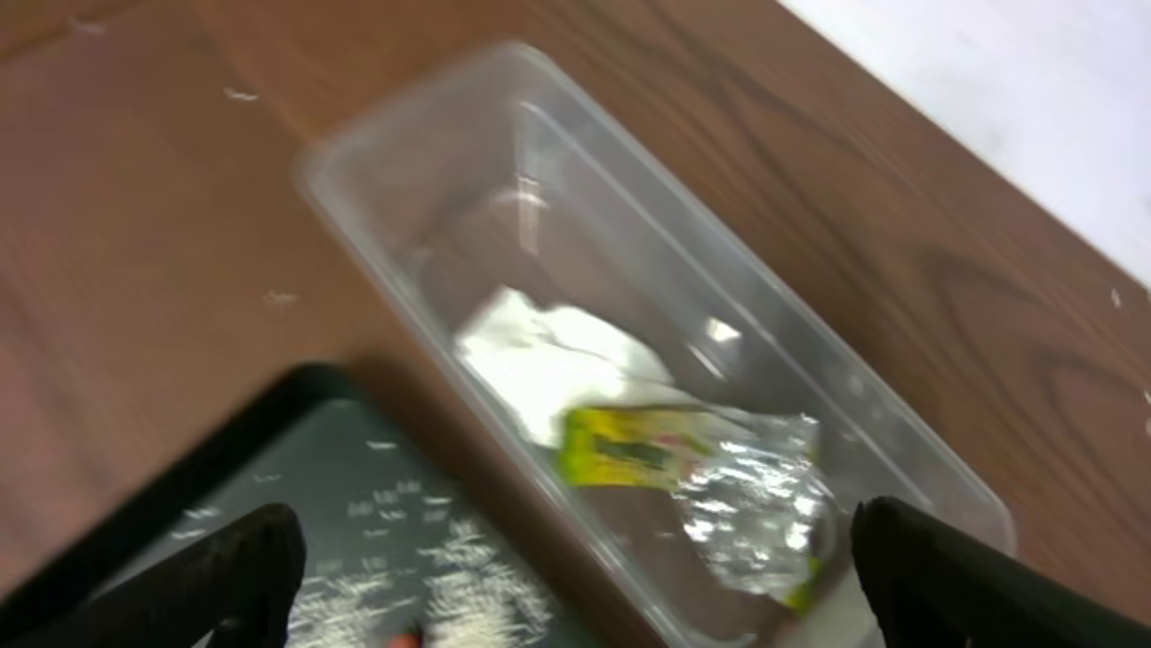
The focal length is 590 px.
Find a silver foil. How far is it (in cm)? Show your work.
Position in the image: (752, 495)
Endpoints: (731, 587), (768, 417)
Span in pixels = sqrt((768 - 731)^2 + (587 - 417)^2) = 174 px
Physical span ≈ 9.1 cm
Depth = focal length * physical span / span in pixels = 590 * 9.1 / 174 = 30.9 cm
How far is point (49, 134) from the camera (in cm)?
37.0
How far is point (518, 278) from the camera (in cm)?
35.6
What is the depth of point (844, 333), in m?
0.364
